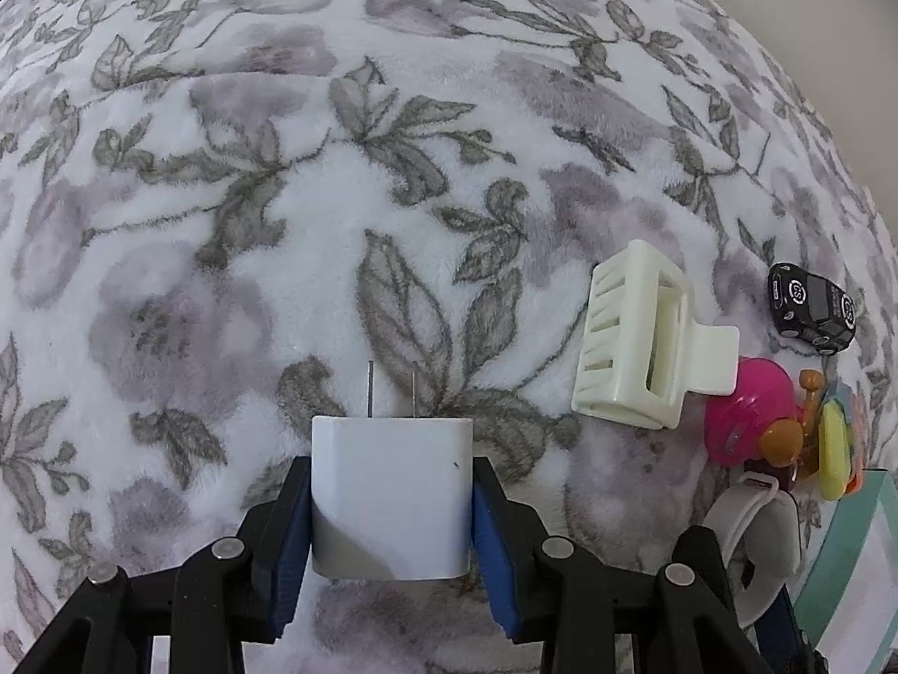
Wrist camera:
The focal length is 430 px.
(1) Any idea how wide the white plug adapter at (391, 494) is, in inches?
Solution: Somewhere near 1.5 in.
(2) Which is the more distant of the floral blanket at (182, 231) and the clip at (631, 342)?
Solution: Probably the floral blanket.
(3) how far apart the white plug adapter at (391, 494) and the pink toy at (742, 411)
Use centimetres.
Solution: Just about 11.6 cm.
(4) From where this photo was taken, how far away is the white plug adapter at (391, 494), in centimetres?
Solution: Looks like 10.0 cm.
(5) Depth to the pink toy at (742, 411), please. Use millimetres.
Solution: Roughly 102 mm.
